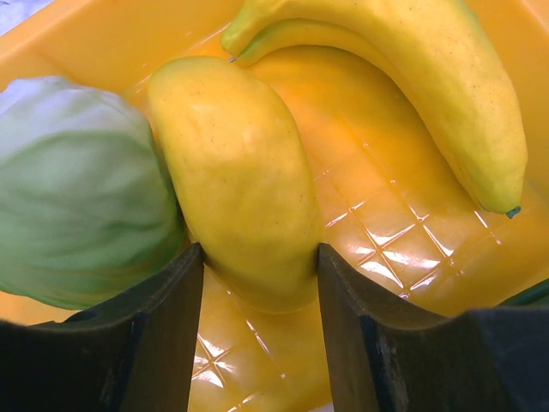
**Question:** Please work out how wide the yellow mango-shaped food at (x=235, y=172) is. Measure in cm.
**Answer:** Close to 5.2 cm.

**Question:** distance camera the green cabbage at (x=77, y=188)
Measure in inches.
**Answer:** Somewhere near 4.4 in.

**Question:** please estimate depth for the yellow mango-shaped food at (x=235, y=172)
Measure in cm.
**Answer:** It's about 11.8 cm away.

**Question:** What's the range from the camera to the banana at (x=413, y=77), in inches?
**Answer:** The depth is 5.3 in.

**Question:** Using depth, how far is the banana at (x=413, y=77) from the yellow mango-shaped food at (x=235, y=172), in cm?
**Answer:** Estimated: 8.2 cm.

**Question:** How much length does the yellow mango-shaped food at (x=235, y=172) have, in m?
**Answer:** I'd put the yellow mango-shaped food at (x=235, y=172) at 0.112 m.

